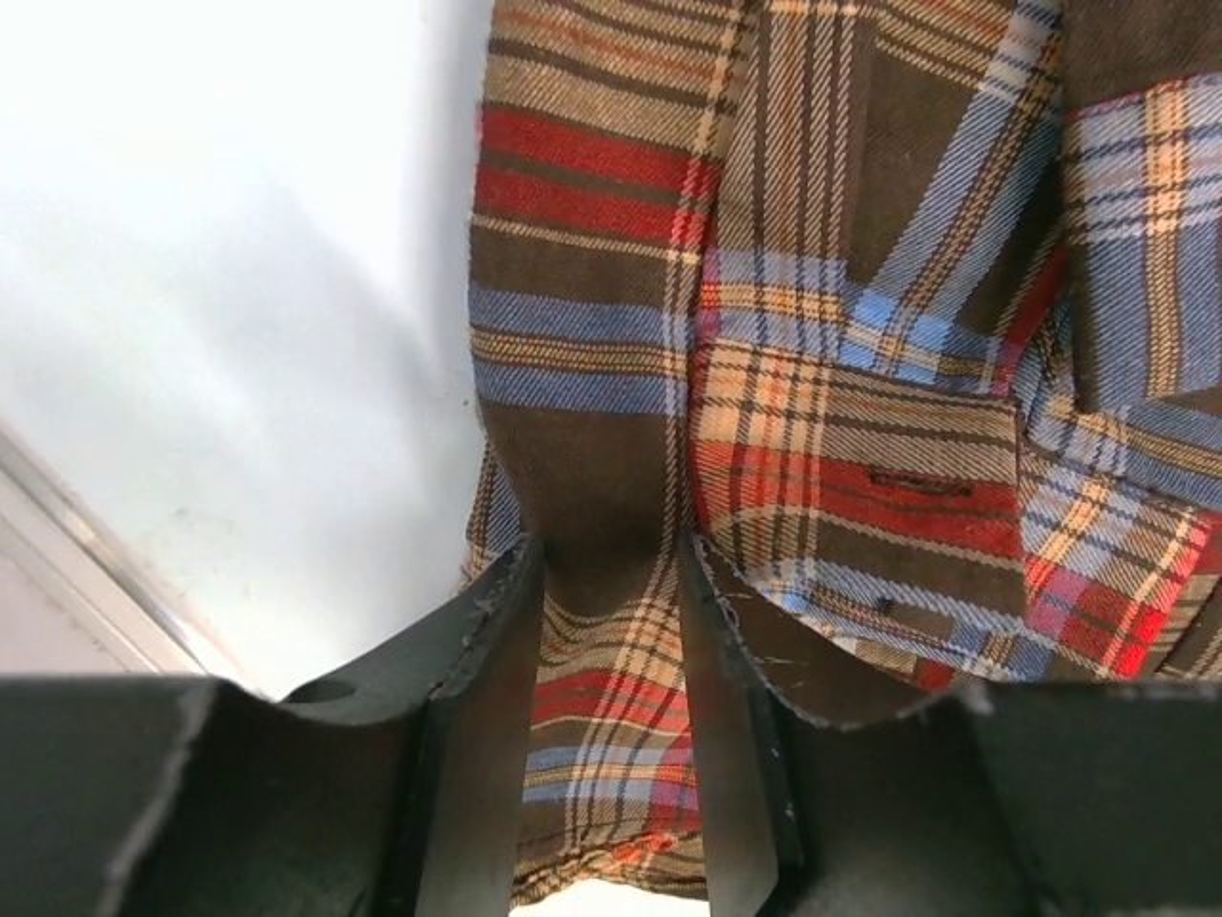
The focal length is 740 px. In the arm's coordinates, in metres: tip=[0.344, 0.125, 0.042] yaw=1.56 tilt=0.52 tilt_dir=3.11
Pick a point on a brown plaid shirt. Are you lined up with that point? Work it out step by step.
Brown plaid shirt: at (860, 287)
Going straight down, the gripper lands at: (617, 542)
Error right in the picture ≈ 0.048 m
Error up in the picture ≈ 0.050 m
Picture right, in the arm's axes = (cos(yaw), sin(yaw)) = (cos(1.56), sin(1.56)) = (0.011, 1.000)
Picture up, in the arm's axes = (-sin(yaw), cos(yaw)) = (-1.000, 0.011)
Move = error right · picture right + error up · picture up = 0.048 · (0.011, 1.000) + 0.050 · (-1.000, 0.011) = (-0.049, 0.049) m
Goal = tip + move = (0.344, 0.125) + (-0.049, 0.049) = (0.295, 0.174) m
Length of the move = √((-0.049)² + 0.049²) = 0.069 m
Lined up (within 0.02 m)? 0.069 ≥ 0.02, so no
